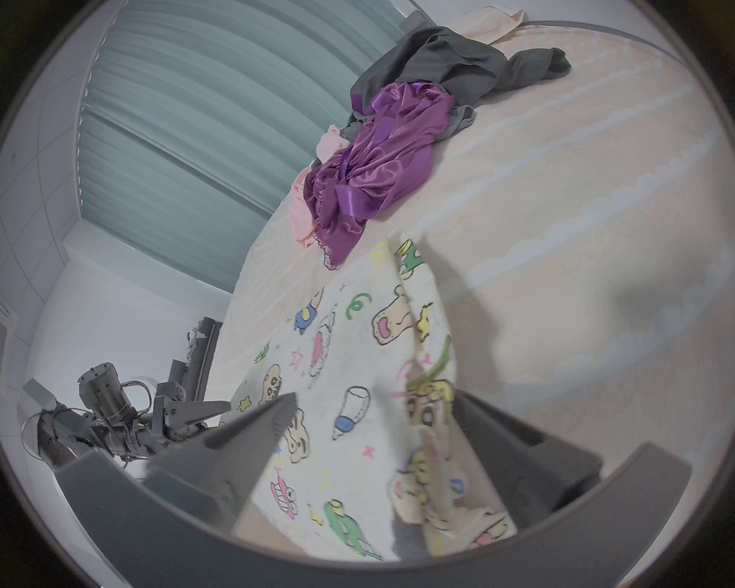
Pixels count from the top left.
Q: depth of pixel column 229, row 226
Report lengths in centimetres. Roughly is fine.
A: Approx. 161 centimetres
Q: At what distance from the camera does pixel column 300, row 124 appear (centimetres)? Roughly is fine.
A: Approx. 103 centimetres
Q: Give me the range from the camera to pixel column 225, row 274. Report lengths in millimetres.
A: Approx. 2130 millimetres
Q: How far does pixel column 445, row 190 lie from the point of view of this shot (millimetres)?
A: Approx. 177 millimetres
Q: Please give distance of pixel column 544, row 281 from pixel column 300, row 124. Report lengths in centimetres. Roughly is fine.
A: Approx. 157 centimetres
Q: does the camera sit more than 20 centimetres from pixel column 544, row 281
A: No
